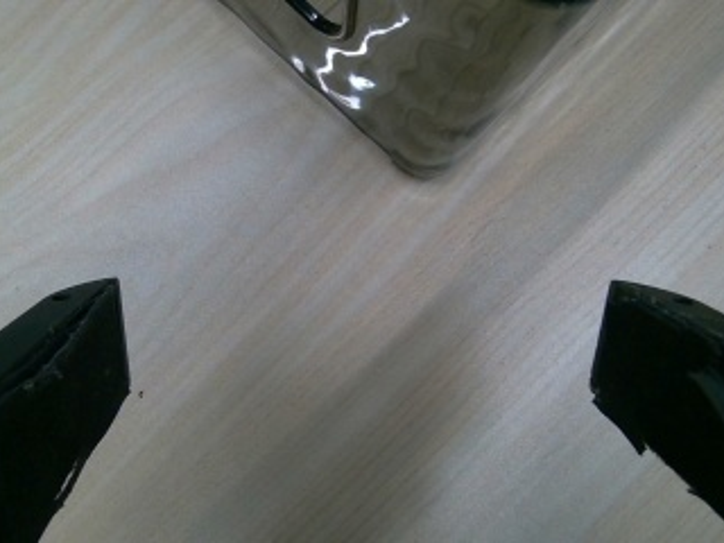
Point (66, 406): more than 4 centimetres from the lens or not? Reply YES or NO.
YES
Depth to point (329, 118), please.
Estimated at 14.3 centimetres.
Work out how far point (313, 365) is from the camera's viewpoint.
Depth: 13.3 centimetres.
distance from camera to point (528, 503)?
Somewhere near 13.3 centimetres.
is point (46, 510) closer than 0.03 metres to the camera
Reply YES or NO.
NO
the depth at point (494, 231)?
About 14.3 centimetres.
